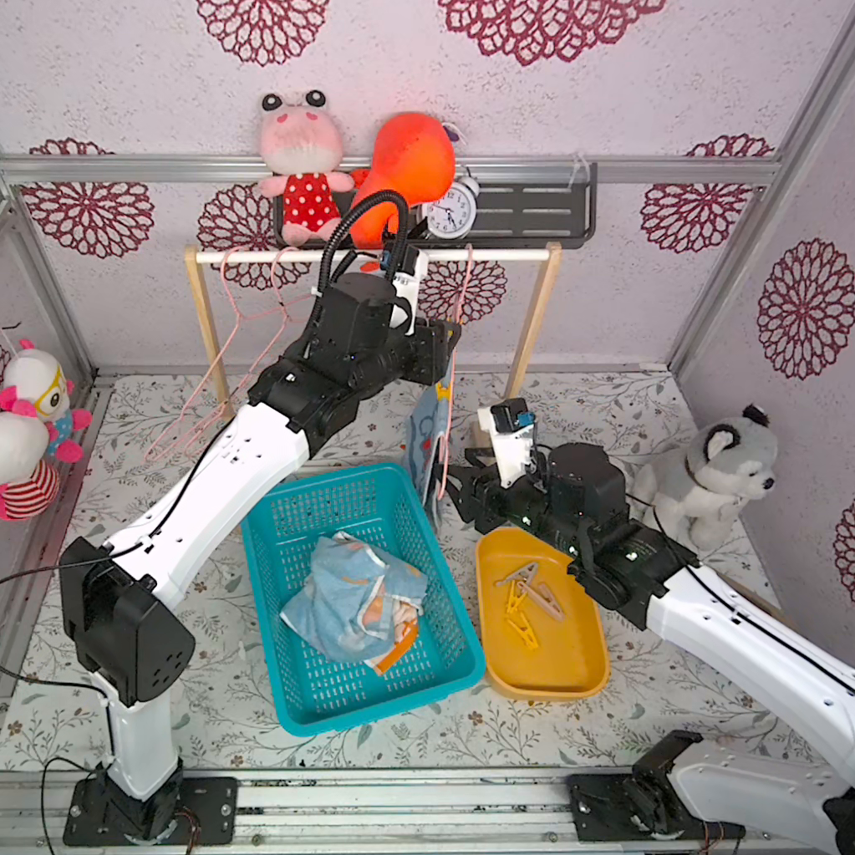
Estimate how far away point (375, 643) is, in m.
0.842
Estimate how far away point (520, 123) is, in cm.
91.7
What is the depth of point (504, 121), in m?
0.911
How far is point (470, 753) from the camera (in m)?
0.803
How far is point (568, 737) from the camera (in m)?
0.815
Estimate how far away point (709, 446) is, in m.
0.865
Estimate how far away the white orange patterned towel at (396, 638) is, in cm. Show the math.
Opposite edges: (382, 674), (411, 602)
True size ≈ 10.7 cm
Size in pixels = √((411 - 382)² + (674 - 602)²) = 78 px
Focal length ≈ 620 px
Depth = focal length · true size / size in pixels = 620 · 10.7 / 78 = 85.1 cm
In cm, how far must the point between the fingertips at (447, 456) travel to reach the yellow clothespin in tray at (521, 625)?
30.6
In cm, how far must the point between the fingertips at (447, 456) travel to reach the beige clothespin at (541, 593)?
30.7
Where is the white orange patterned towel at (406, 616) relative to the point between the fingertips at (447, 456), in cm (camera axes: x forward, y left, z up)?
12.7, 4.0, -23.4
